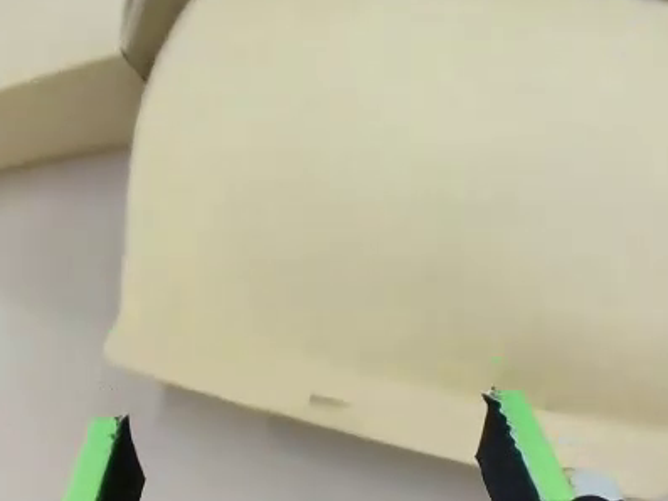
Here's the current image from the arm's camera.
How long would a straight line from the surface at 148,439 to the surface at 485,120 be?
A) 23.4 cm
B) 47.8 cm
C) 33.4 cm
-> A)
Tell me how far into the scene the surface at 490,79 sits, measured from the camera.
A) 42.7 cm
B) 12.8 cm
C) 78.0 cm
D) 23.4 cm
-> D)
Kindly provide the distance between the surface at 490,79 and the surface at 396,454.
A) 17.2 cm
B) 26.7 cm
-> A)
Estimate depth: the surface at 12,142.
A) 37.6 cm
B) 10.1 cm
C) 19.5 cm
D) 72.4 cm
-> A)
